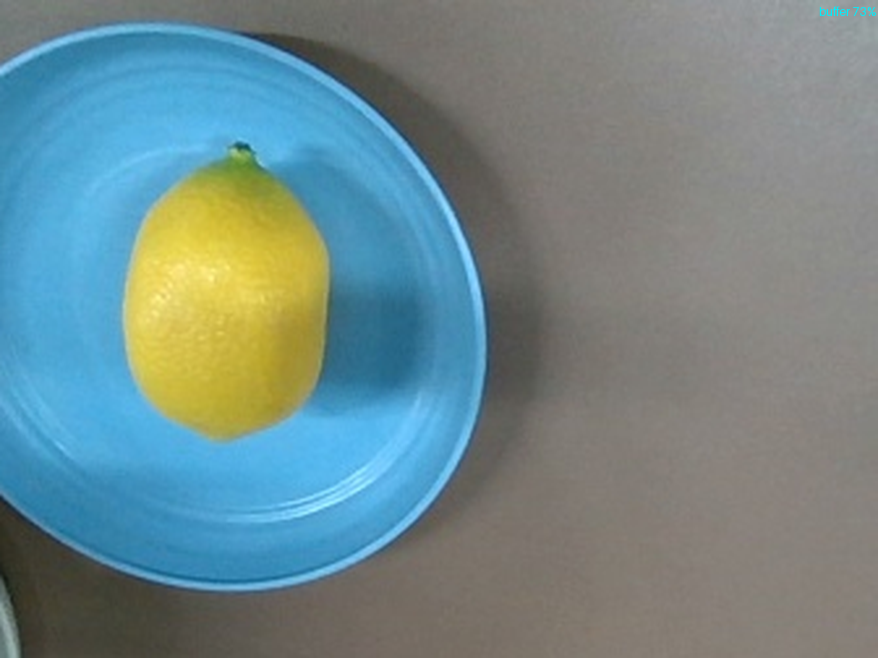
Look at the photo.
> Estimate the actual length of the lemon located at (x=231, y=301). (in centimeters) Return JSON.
{"value_cm": 8.7}
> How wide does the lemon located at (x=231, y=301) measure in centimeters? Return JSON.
{"value_cm": 5.9}
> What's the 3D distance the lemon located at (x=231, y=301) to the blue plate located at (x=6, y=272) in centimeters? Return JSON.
{"value_cm": 10.7}
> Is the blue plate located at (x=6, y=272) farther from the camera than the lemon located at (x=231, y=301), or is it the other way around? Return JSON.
{"value": "blue plate"}
